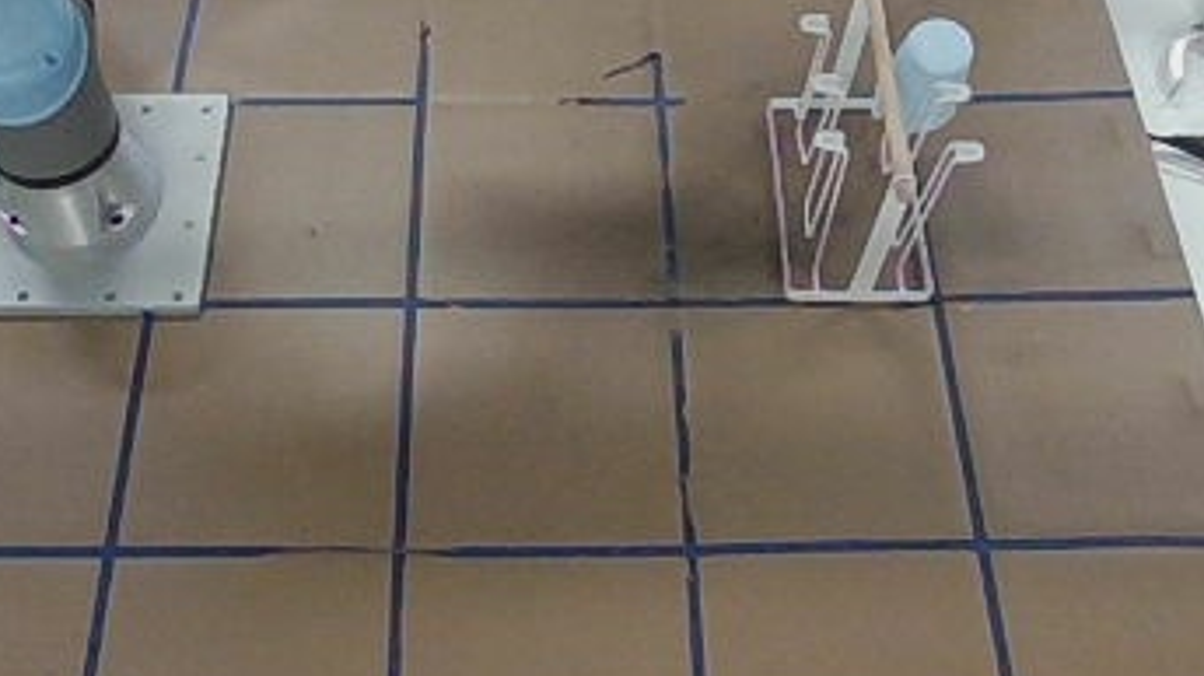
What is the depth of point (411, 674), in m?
1.014
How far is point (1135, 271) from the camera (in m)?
1.187
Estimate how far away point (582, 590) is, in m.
1.045
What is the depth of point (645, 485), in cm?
108.9
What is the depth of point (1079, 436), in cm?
110.8
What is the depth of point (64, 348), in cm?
116.0
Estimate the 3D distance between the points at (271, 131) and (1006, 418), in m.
0.745
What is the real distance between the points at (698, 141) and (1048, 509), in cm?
47.5
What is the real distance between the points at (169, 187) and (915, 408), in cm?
71.3
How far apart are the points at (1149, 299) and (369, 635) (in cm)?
76.2
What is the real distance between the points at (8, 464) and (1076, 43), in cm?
111.3
